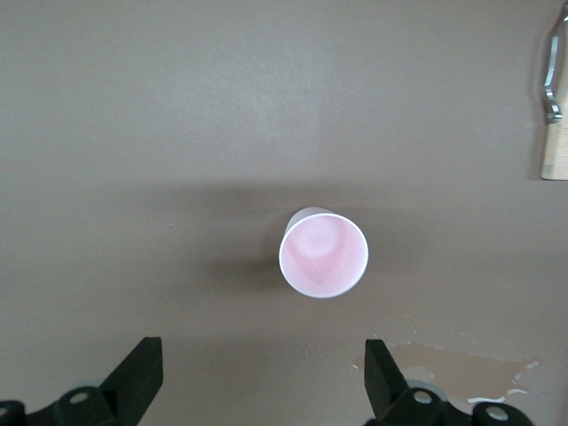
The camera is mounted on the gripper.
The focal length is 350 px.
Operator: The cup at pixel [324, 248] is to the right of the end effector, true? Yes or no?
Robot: Yes.
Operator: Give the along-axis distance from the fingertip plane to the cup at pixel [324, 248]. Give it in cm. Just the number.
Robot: 20.9
